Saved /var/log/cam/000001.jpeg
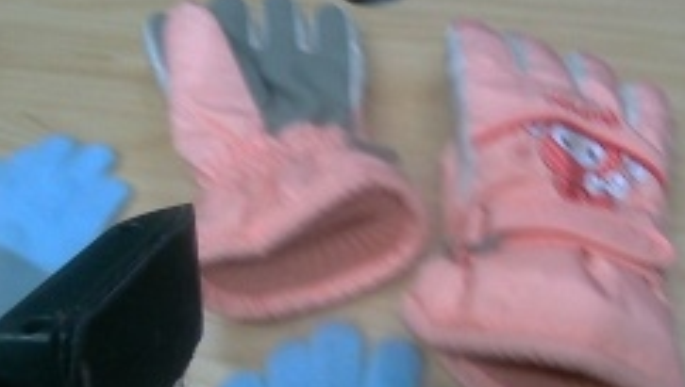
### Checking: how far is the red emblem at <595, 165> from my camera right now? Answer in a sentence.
The depth is 24.1 cm.

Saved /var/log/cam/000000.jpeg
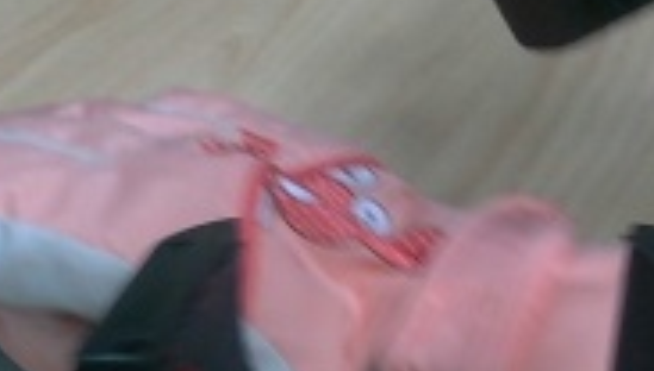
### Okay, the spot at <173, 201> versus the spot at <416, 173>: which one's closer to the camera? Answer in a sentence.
The spot at <173, 201> is the nearer one.

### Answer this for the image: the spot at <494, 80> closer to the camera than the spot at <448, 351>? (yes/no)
No.

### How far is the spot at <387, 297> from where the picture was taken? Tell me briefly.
Somewhere near 14.9 cm.

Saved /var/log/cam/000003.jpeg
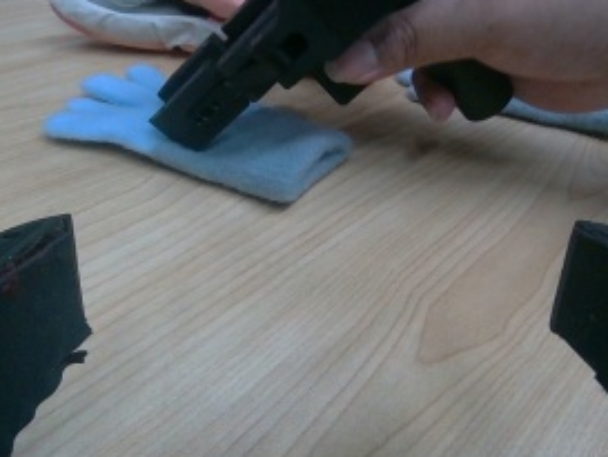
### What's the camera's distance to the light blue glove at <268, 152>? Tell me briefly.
Around 20.8 cm.

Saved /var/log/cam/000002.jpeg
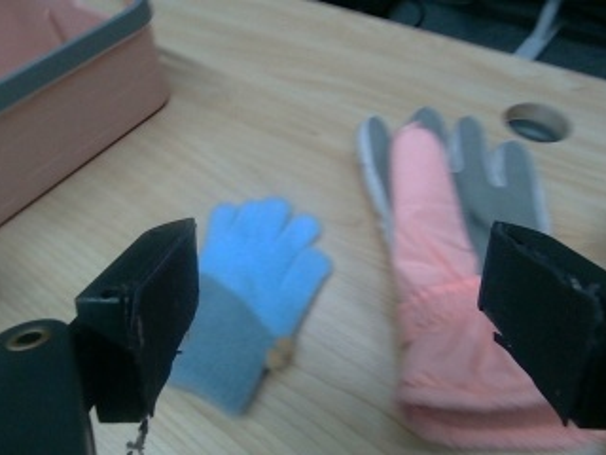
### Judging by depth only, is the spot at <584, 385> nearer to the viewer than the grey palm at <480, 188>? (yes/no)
Yes.

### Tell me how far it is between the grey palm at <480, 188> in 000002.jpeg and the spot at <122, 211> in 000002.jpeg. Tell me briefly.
Straight line: 23.9 cm.

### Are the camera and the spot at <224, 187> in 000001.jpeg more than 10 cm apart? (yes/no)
Yes.

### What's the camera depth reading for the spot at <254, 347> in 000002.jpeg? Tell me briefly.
Maybe 21.4 cm.

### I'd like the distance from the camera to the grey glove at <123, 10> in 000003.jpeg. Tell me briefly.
27.8 cm from the camera.

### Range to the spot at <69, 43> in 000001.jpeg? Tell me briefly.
Maybe 41.5 cm.

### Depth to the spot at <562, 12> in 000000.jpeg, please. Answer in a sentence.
Its depth is about 15.9 cm.

